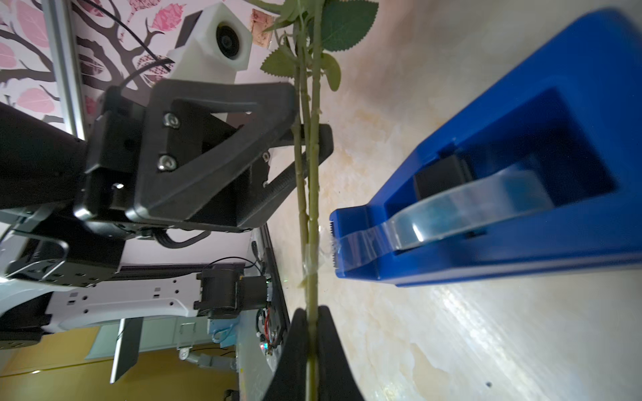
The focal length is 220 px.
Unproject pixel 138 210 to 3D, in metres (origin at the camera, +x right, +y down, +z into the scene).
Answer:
(-0.077, 0.007, 0.100)

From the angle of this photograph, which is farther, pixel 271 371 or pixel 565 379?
pixel 271 371

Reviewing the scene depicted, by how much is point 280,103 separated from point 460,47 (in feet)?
0.47

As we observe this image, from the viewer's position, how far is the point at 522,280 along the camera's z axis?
116 mm

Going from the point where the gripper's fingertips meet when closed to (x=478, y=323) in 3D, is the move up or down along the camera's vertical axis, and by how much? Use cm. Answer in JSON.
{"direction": "down", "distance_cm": 2.1}

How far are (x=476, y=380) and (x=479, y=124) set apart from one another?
0.14 meters

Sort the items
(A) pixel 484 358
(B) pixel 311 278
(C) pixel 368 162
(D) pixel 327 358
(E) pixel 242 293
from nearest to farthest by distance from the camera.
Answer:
(D) pixel 327 358 → (B) pixel 311 278 → (A) pixel 484 358 → (C) pixel 368 162 → (E) pixel 242 293

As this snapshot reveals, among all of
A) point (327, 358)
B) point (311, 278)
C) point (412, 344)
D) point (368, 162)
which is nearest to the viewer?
point (327, 358)

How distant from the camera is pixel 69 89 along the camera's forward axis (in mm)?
460

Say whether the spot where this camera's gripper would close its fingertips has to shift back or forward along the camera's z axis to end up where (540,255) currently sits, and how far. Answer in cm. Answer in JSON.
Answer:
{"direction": "back", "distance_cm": 3.3}

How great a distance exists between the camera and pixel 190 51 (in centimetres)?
14.7

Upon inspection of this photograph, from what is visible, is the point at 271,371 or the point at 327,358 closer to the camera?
the point at 327,358

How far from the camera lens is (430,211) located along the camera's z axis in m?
0.08

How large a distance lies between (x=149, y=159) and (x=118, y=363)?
1.01 metres

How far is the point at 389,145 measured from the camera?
0.703 ft

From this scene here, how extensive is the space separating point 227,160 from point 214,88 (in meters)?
0.04

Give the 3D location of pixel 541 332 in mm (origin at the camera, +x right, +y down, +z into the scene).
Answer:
(110, 63, 108)

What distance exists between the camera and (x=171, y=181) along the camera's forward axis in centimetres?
10.0

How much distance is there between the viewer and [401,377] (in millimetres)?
178

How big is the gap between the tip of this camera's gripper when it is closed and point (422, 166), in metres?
0.08

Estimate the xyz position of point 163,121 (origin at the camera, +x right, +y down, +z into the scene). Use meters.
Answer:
(-0.072, -0.032, 0.108)

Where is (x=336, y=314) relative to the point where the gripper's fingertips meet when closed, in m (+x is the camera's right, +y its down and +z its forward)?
(0.027, 0.086, 0.174)

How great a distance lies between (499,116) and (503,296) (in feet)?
0.32

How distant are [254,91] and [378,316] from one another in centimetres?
20.1

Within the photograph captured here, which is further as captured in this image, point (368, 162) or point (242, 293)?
point (242, 293)

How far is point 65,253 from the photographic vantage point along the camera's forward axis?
167 millimetres

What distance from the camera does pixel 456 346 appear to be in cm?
14.2
